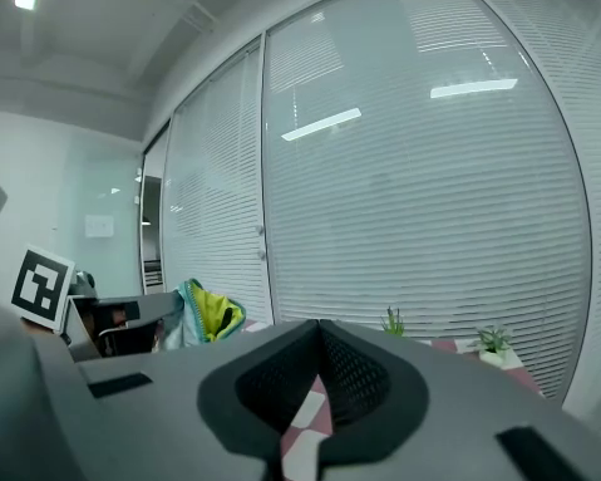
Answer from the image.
how far away is the pouch at (208, 312) from the camera in this shot
Use metres.
Answer: 0.227
i need the depth for point (297, 305)
Use metres.
Answer: 0.685
So is point (471, 162) further from the camera than 0.2 m, would you say? Answer yes or no.
Answer: yes
Camera-to-point (489, 249) range in metres?
Answer: 0.352
